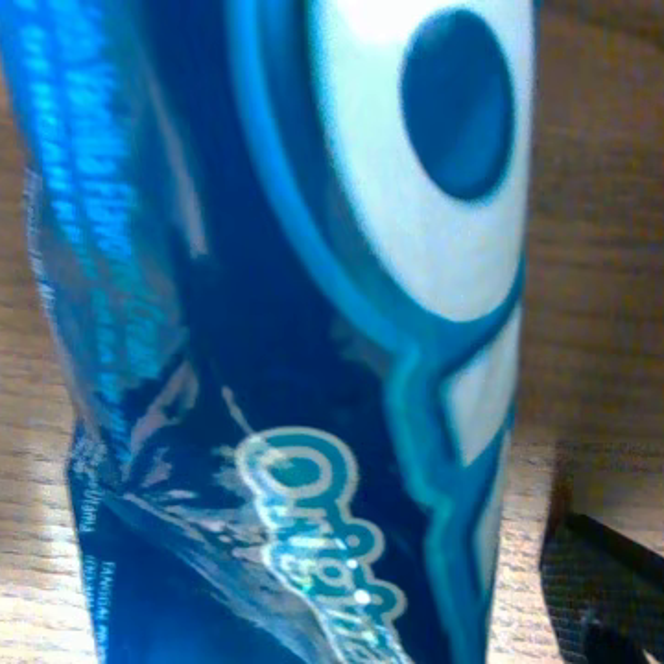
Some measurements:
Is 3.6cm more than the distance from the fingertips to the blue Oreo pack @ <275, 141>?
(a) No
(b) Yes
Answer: a
